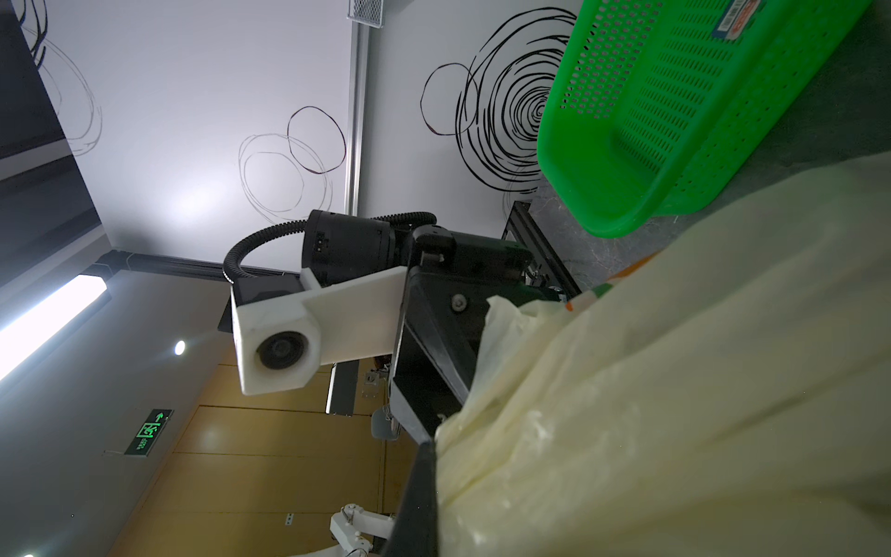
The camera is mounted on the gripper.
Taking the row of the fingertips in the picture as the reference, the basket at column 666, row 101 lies above it.
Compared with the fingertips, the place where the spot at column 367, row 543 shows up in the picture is lower.
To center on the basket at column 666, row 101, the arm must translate right.
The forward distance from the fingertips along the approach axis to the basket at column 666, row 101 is 0.342 meters.
